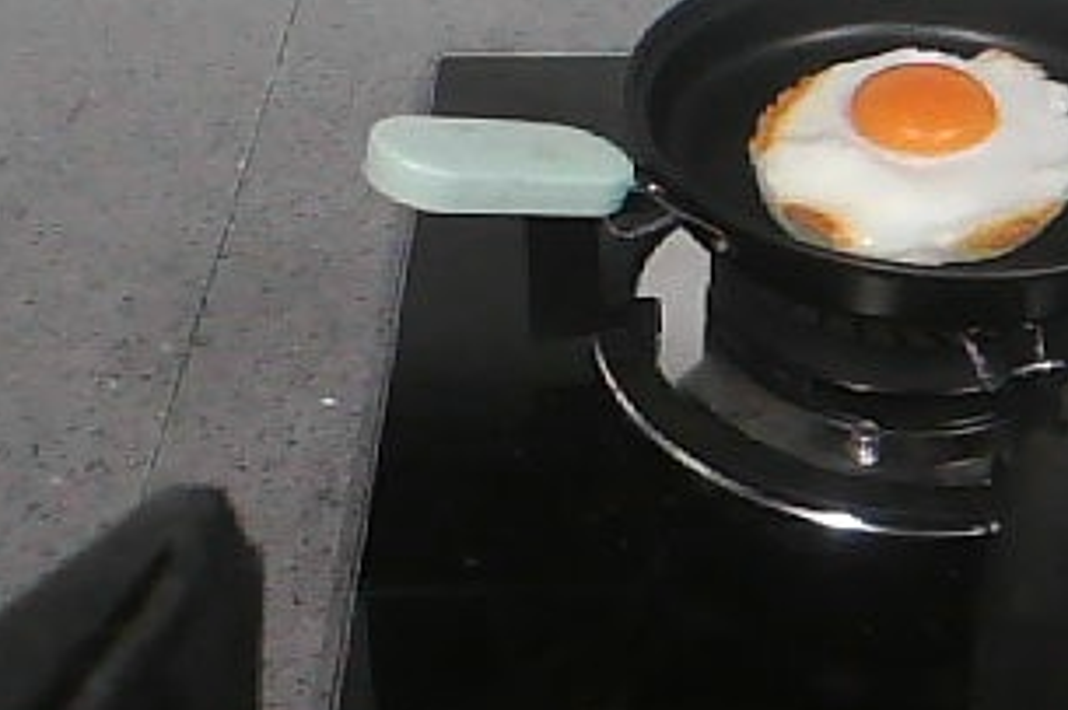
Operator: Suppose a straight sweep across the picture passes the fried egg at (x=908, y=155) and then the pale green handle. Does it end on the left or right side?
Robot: Left.
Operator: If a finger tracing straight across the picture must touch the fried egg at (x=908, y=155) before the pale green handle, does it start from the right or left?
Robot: Right.
